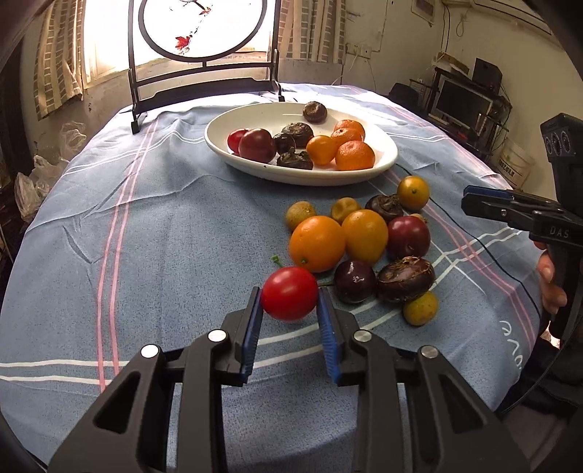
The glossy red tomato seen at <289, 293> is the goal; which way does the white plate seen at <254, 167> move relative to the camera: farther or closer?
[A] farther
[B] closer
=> B
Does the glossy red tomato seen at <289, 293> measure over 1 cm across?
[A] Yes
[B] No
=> A
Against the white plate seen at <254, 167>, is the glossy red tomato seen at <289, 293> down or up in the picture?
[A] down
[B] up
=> A
